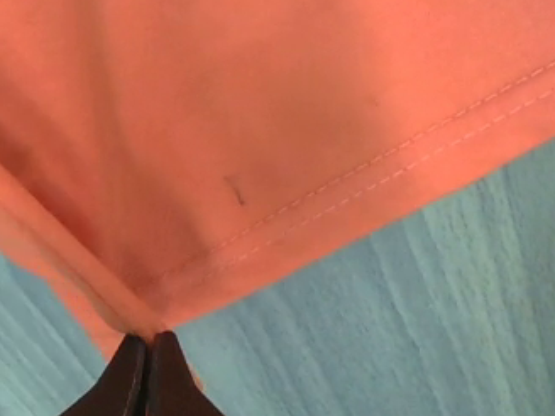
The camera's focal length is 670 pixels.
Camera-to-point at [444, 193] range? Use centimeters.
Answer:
18.6cm
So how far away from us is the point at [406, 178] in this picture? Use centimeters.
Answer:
18.2cm
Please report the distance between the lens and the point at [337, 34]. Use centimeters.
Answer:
16.4cm
